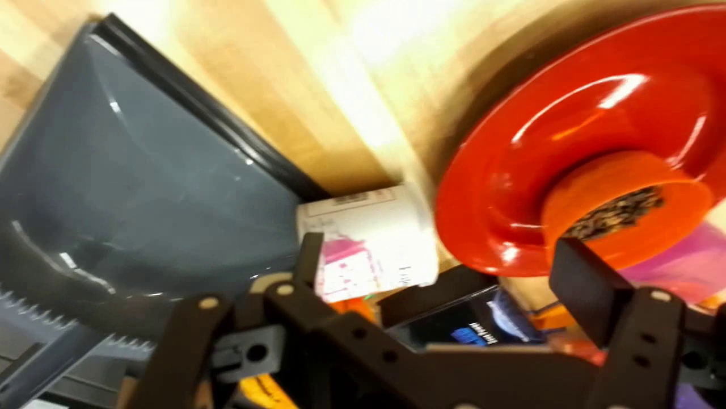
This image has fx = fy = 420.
Input: distance camera the spot at <107, 134>
Output: Around 26.4 cm
Input: which is nearer, the black box at <459, 324> or the red plate at <487, 170>
Output: The red plate
Input: How distant is the dustpan at <153, 170> from the red plate at <487, 170>?
Output: Around 24.2 cm
Input: In this picture, how far from the camera is the white tub at <376, 238>?
Output: Around 28.2 cm
Input: Can you see whether the spot at <536, 157> or the spot at <528, 379> is farther from the camera?
Output: The spot at <536, 157>
Input: Work out how far the dustpan at <153, 170> is from the camera's viewpoint.
Output: Around 28.8 cm
